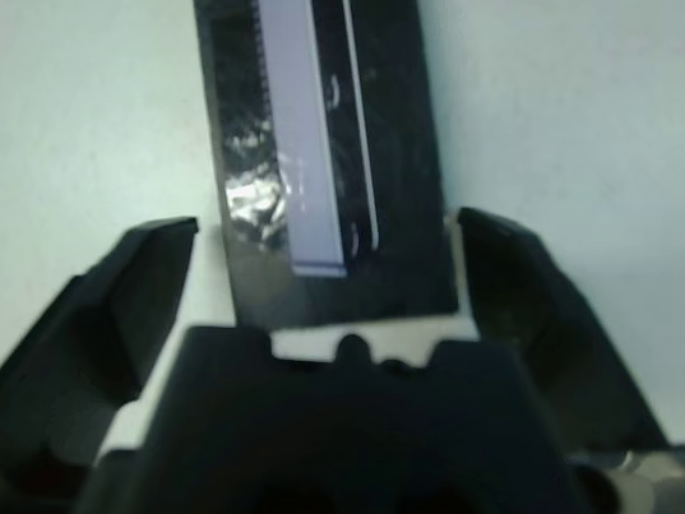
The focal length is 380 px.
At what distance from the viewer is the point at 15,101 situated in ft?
0.460

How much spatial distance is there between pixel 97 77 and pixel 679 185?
21.0 centimetres

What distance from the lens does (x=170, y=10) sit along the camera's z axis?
0.441 ft

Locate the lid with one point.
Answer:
[300, 110]

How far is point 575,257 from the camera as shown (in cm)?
13.5

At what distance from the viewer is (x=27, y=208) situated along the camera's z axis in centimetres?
14.4

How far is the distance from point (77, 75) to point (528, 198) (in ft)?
0.564

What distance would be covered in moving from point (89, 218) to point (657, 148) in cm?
20.6

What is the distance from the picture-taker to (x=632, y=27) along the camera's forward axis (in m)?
0.128

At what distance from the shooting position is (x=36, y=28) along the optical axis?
0.138m

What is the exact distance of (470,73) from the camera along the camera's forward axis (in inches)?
5.17

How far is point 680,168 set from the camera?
0.429 ft

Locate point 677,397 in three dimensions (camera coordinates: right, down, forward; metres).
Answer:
(0.118, 0.049, 0.135)

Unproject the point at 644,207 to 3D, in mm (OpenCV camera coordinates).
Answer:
(103, -17, 133)
